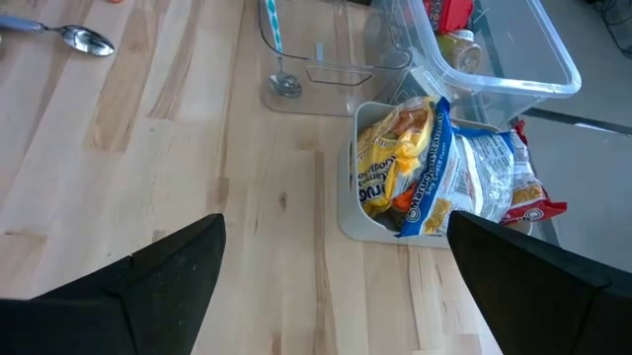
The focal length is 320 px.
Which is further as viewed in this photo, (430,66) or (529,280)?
(430,66)

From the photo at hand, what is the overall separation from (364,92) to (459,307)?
30.1 centimetres

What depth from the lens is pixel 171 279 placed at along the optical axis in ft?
0.24

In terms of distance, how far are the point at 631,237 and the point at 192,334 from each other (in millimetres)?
2385

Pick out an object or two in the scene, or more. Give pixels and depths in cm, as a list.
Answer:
- snack bag (434,172): 29.3 cm

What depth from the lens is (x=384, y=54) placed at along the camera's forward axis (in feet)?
1.52

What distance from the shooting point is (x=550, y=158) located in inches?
71.46

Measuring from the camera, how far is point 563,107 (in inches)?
80.56

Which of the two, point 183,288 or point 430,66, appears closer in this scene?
point 183,288

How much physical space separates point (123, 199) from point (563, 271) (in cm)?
35.0

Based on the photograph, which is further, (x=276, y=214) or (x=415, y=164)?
(x=276, y=214)

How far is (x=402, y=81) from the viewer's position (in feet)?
1.33

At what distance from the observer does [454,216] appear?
0.10m

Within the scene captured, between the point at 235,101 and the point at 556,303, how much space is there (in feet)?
1.27

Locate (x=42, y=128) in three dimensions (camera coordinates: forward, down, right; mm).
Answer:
(328, -49, -279)

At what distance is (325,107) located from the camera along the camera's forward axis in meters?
0.43

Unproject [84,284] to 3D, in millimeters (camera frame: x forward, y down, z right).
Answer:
(61, 21, -44)

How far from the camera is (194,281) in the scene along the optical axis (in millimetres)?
83
